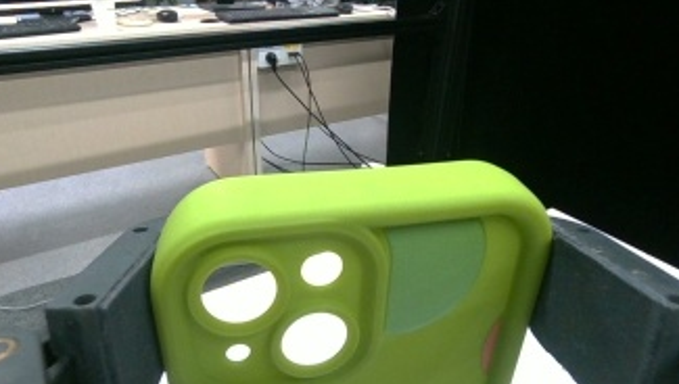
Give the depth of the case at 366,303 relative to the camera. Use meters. The depth is 0.082 m.
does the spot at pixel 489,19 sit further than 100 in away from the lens no
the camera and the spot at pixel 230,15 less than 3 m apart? yes
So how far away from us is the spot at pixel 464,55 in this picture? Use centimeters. 138.4 cm.
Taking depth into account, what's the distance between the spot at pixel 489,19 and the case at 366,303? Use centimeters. I get 139.8 cm.
